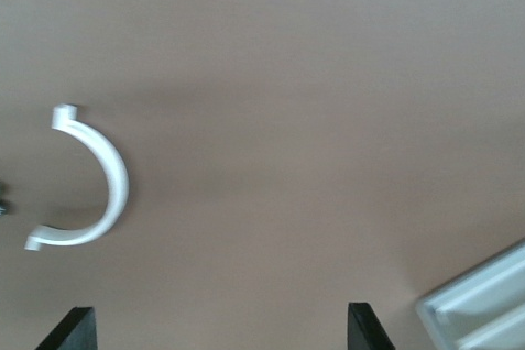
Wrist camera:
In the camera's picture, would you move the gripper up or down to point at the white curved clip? up
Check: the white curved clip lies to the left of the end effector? yes
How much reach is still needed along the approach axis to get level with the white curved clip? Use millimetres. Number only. 337
